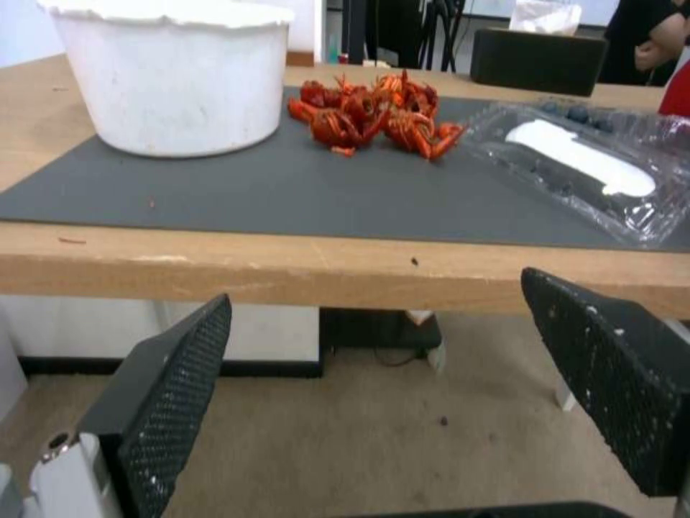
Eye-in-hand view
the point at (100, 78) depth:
28.0 centimetres.
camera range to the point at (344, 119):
34.5 centimetres.
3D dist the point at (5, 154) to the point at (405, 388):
104.8 centimetres.
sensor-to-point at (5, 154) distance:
29.8 centimetres.
